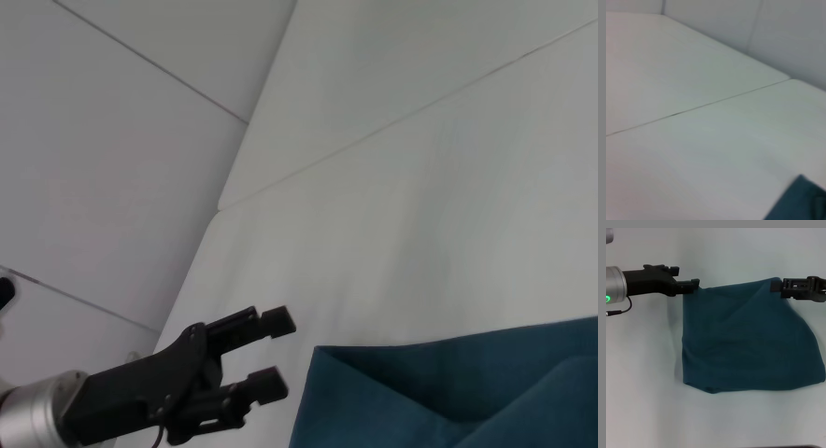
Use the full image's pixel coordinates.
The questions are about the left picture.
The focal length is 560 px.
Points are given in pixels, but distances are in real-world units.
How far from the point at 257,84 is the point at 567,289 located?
81.8 cm

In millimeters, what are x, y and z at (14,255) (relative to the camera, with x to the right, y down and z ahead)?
(-409, 40, 807)

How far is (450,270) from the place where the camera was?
378mm

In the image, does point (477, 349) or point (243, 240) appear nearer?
point (477, 349)

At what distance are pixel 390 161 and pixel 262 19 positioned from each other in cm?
64.8

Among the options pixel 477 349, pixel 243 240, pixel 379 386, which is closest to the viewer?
pixel 477 349

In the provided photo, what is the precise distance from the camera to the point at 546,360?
283 millimetres

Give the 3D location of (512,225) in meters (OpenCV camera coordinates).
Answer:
(0.128, -0.001, 0.351)

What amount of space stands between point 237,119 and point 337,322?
62.0 centimetres

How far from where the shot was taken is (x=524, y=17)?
0.443 meters

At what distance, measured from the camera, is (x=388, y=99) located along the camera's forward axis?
576 mm

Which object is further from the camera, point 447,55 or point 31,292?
point 31,292

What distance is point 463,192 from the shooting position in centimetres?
40.4

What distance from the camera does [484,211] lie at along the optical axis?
37.7 cm

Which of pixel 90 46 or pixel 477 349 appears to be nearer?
pixel 477 349

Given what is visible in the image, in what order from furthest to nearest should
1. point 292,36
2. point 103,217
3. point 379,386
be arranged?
point 292,36
point 103,217
point 379,386

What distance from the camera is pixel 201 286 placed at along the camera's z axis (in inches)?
31.41

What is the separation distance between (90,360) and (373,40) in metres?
0.605

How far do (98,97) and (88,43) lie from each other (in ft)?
0.274

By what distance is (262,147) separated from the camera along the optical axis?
0.864 meters

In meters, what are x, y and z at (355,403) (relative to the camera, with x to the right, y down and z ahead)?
(0.035, 0.120, 0.384)

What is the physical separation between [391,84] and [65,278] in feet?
1.824

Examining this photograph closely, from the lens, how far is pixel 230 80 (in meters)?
1.002
